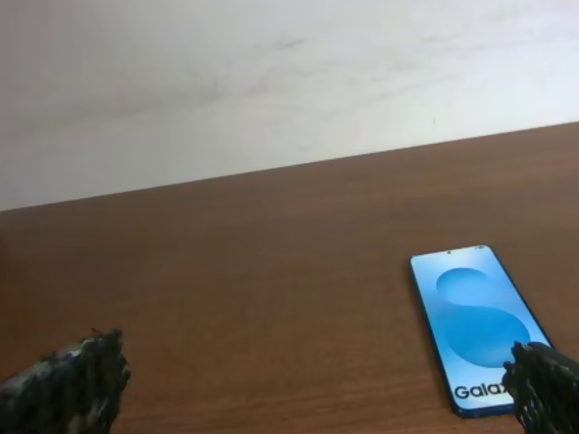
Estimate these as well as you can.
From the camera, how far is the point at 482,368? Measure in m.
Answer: 0.264
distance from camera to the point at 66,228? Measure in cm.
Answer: 60.2
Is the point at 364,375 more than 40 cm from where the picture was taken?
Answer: no
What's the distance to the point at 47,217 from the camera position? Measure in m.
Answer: 0.654
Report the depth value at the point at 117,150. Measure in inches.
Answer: 25.5
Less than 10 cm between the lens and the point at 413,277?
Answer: no
